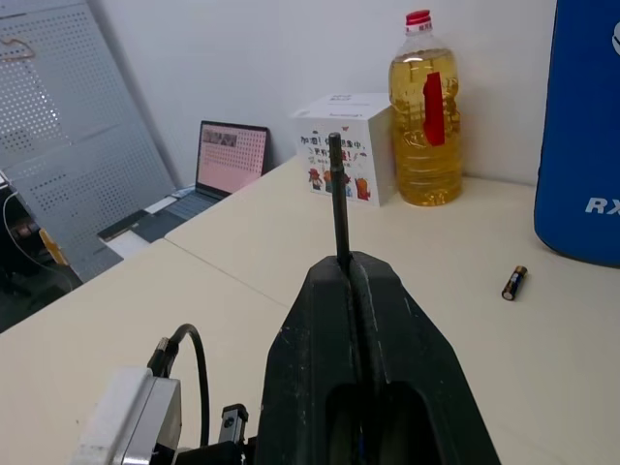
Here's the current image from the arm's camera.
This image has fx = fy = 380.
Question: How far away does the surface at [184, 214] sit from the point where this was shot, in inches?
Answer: Looks like 39.0 inches.

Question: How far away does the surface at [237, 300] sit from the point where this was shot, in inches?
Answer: Looks like 19.0 inches.

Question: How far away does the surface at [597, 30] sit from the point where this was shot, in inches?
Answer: Looks like 12.4 inches.

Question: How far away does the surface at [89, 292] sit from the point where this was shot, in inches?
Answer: Looks like 23.1 inches.

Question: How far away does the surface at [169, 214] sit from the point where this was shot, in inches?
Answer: Looks like 39.8 inches.

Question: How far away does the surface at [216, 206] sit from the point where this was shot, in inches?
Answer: Looks like 28.0 inches.

